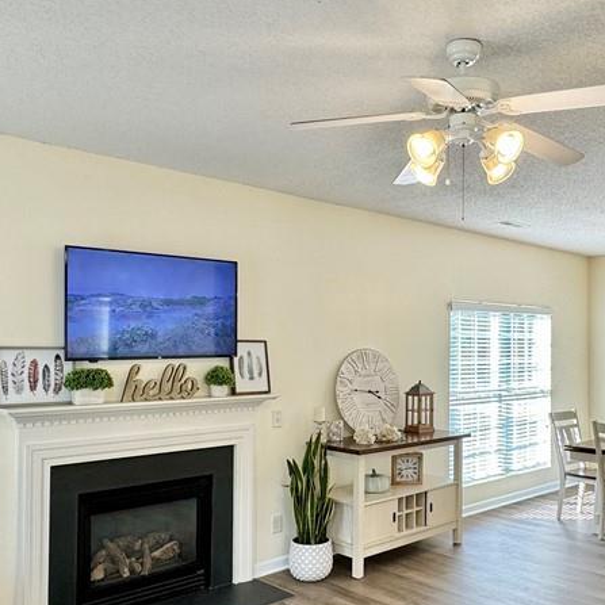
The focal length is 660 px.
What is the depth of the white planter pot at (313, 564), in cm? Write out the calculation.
Opposite edges: (288, 561), (333, 561)
Actual span: about 30.6 cm
Apparent span = 333 - 288 = 45 px
Depth = focal length * actual span / apparent span = 660 * 30.6 / 45 = 448.8 cm
